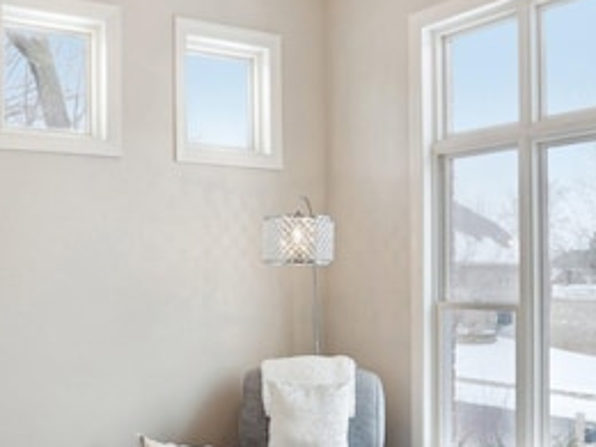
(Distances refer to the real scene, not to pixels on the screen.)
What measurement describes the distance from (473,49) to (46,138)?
2198 millimetres

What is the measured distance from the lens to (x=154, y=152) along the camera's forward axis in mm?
4382

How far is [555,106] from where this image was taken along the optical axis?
13.3 feet

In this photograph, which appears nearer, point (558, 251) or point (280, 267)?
point (558, 251)

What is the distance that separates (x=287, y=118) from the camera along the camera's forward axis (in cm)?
497

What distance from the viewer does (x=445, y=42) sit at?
4.60 metres

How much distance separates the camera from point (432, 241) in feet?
14.9

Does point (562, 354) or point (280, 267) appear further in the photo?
point (280, 267)

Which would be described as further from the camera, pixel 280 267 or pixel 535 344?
pixel 280 267

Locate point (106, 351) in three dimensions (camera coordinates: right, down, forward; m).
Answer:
(-0.98, 0.66, 4.14)

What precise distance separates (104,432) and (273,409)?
87 cm

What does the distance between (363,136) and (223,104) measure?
0.82 meters

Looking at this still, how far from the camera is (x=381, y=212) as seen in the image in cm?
475

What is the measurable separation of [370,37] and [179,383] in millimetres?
2209

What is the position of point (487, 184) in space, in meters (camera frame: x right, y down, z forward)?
(0.91, -0.19, 4.36)

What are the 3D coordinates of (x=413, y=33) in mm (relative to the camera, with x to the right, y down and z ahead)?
(582, -992, 4580)

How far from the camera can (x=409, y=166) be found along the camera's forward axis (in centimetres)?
460

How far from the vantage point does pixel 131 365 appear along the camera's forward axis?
4.23 m

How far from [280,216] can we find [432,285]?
0.87 meters

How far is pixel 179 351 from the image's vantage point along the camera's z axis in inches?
174

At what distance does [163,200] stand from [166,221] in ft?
0.36
